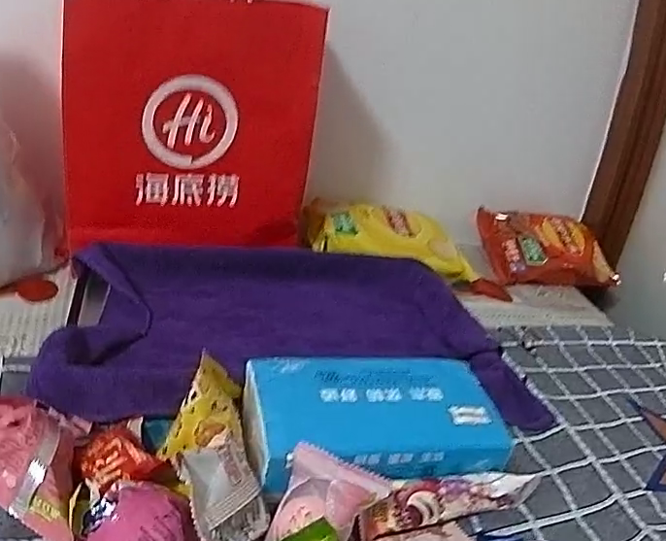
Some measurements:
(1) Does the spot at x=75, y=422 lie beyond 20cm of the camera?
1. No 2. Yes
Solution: 2.
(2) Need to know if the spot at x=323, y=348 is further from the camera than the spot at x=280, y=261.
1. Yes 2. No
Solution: 2.
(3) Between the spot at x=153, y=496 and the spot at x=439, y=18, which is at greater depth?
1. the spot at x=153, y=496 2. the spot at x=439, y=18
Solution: 2.
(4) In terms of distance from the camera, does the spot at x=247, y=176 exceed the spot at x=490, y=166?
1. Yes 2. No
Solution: 2.
